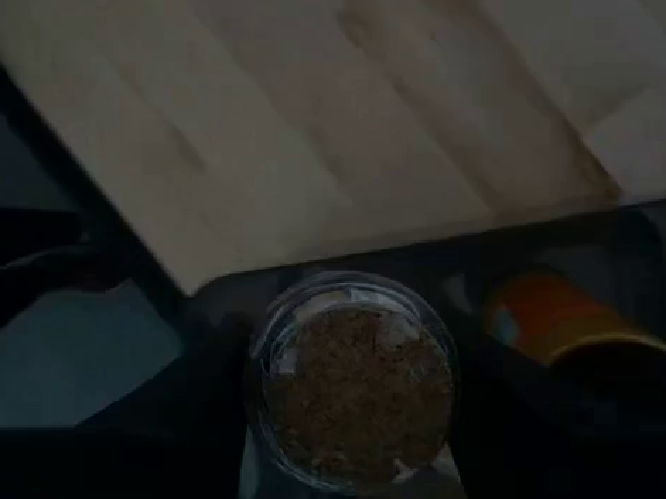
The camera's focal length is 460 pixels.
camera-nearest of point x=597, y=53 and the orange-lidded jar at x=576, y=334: orange-lidded jar at x=576, y=334
